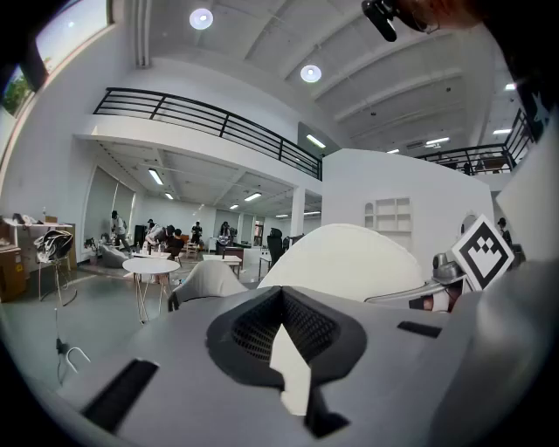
Need depth of the point at <258, 173> from the camera. I need it in feet. No need to be exact. Tell me briefly.
=> Roughly 9 feet.
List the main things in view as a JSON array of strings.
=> ["black gripper jaws", "grey table", "white chair back", "small round white table", "chairs", "black-and-white square marker", "white wall shelf", "balcony railing", "ceiling lights", "cardboard box"]
What distance separates the chair seen at <205, 282> from the spot seen at <349, 263>, in feet? No need to be exact. Tell me briefly.
=> It's about 3 feet.
Which sits in front relative to the camera, the spot seen at <349, 263> or the chair seen at <205, 282>? Tell me briefly.
=> The spot seen at <349, 263> is closest.
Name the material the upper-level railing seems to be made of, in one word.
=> Metal
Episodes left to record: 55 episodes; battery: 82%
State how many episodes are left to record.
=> 55 episodes
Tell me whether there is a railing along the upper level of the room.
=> Yes, a black railing runs along the upper level.
